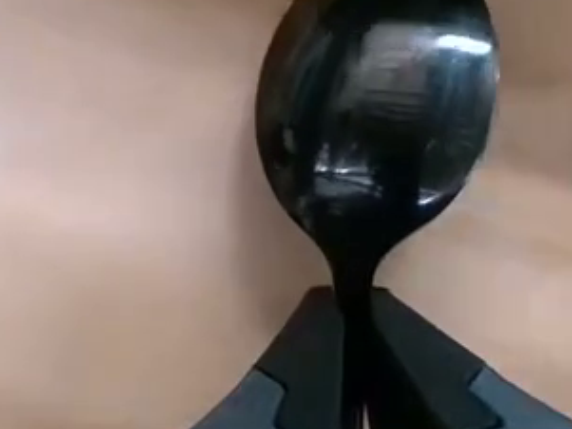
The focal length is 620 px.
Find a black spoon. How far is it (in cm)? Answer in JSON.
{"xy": [377, 84], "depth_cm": 8.6}
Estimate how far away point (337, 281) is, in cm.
9.3
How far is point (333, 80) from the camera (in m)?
0.09
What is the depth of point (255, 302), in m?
0.11
